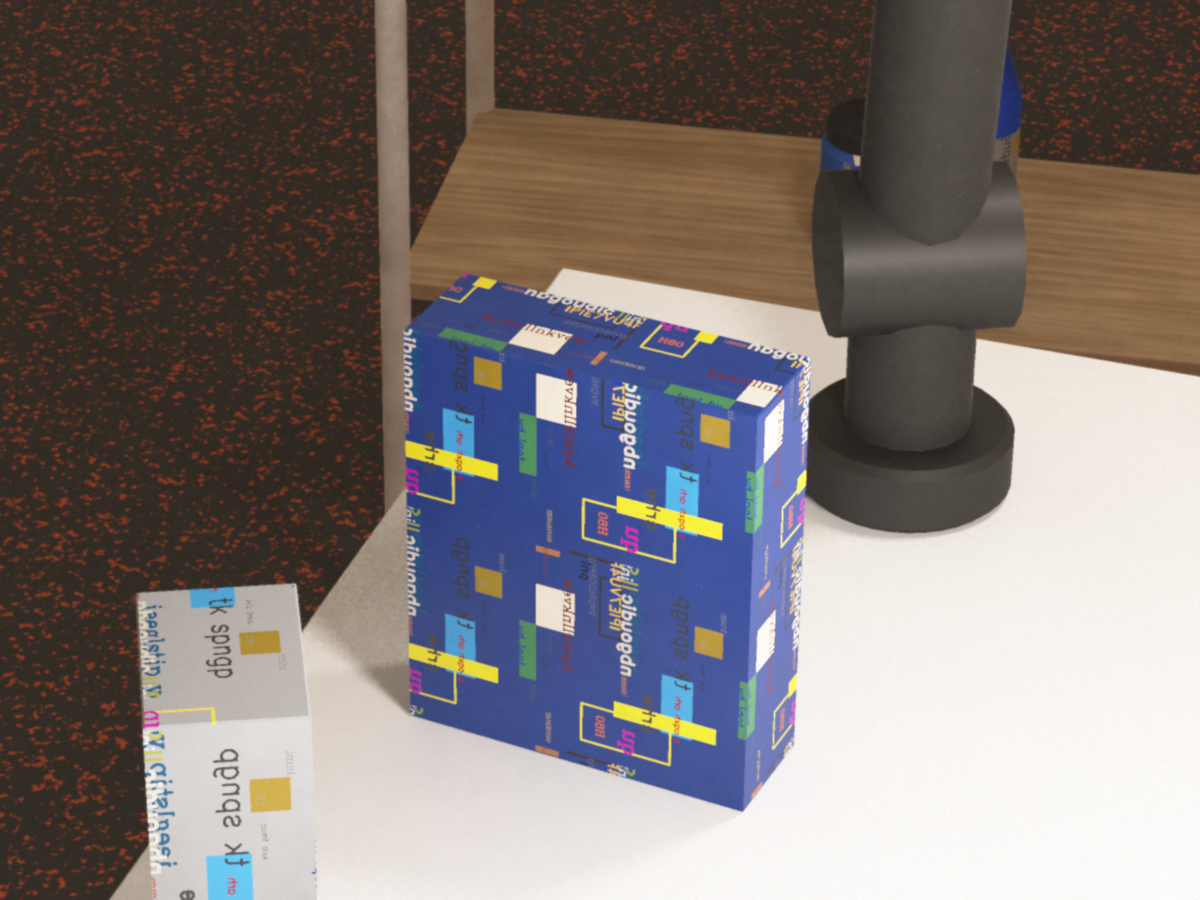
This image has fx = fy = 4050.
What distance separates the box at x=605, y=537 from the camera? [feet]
About 5.6ft.
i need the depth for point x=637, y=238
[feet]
It's about 9.4ft away.
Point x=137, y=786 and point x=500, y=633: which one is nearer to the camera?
The nearer one is point x=500, y=633.
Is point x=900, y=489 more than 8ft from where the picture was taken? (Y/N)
N
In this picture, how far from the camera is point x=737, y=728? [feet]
The camera is 5.6ft from point x=737, y=728.
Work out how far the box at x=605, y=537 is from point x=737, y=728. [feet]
I'd say 0.3ft.
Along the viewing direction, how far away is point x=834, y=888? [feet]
Roughly 5.6ft from the viewpoint.
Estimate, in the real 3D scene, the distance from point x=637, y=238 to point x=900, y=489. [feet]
About 3.1ft apart.
